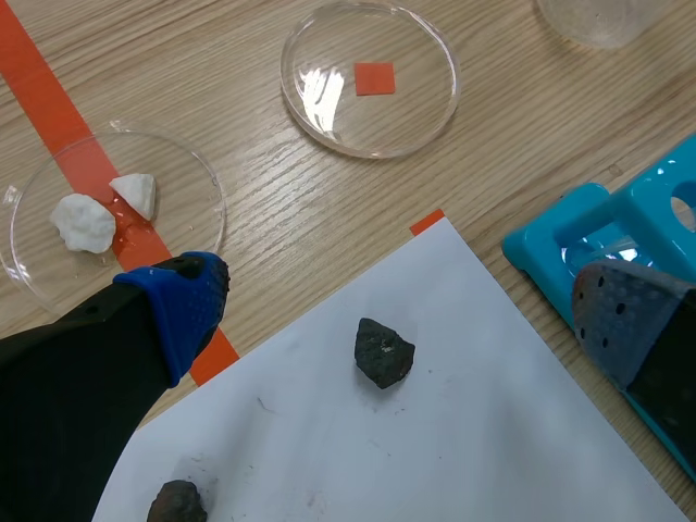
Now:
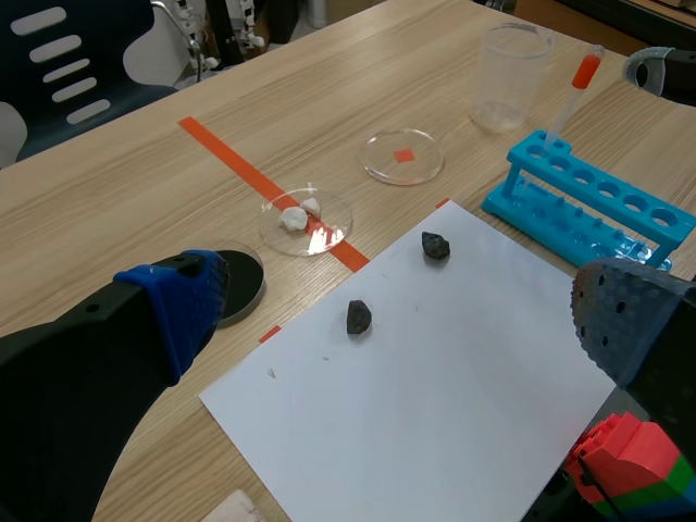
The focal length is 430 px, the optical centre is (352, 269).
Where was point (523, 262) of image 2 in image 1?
[554, 403]
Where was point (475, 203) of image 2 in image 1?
[494, 235]
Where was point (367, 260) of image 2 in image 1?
[233, 355]
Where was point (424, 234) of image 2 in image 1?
[363, 331]
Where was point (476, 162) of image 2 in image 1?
[521, 123]
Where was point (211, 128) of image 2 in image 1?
out of view
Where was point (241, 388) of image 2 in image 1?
out of view
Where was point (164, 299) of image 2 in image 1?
on the gripper
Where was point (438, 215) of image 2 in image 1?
[412, 254]
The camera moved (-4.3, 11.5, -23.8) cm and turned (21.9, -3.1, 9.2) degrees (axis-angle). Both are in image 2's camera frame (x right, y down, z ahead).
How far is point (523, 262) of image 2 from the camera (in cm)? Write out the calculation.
Same point in image 1: (554, 403)
Lens distortion: small
Without the rotation = (554, 403) rotated by (-21.9, 3.1, -9.2) degrees = (670, 578)
Parallax in y = 578 - 262 = 316 px
Pixels from centre = 578 - 269 = 309 px
Depth = (focal length · move down - pixels from centre · move ahead) / parallax = (430 · 11.5 - 309 · (-23.8)) / 316 = (4945 - (-7354.2)) / 316 = 12299.2 / 316 = 38.9 cm
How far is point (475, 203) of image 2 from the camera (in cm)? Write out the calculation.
Same point in image 1: (494, 235)
Lens distortion: small
Without the rotation = (494, 235) rotated by (-21.9, 3.1, -9.2) degrees = (532, 378)
Parallax in y = 378 - 203 = 175 px
Pixels from centre = 378 - 269 = 109 px
Depth = (focal length · move down - pixels from centre · move ahead) / parallax = (430 · 11.5 - 109 · (-23.8)) / 175 = (4945 - (-2594.2)) / 175 = 7539.2 / 175 = 43.1 cm
